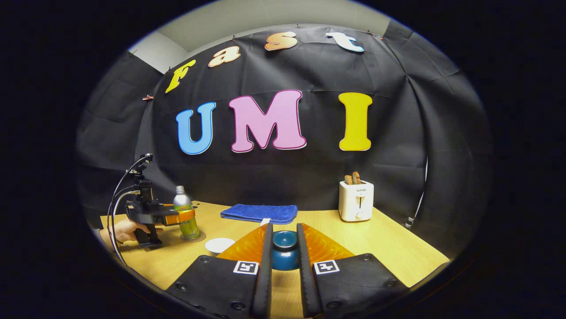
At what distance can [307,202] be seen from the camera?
2.259ft

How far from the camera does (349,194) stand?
469mm

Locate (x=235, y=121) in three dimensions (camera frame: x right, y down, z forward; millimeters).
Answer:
(-255, -251, 681)

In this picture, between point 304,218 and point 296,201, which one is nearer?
point 304,218

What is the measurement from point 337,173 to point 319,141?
188 mm

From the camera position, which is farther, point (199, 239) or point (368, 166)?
point (368, 166)

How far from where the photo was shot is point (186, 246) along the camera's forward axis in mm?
279

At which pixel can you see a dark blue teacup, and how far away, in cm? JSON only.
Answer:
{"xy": [285, 248], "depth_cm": 9.7}

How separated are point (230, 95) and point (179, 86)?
0.593 meters

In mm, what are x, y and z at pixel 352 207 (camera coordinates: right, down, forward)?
(255, 187, 460)

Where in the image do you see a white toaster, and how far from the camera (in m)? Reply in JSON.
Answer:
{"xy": [356, 200], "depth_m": 0.455}

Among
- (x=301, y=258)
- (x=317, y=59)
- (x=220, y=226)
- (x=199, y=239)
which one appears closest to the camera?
(x=301, y=258)

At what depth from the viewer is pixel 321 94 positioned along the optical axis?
585 millimetres

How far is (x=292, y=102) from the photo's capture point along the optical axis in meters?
0.620

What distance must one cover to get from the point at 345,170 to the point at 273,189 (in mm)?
369

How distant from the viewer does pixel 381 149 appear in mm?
543

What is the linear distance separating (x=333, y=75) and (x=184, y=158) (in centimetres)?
103.8

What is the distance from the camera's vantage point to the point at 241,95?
66.6cm

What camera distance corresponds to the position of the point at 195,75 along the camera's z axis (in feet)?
2.257

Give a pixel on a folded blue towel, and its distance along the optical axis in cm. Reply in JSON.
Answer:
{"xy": [261, 213], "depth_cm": 63.0}
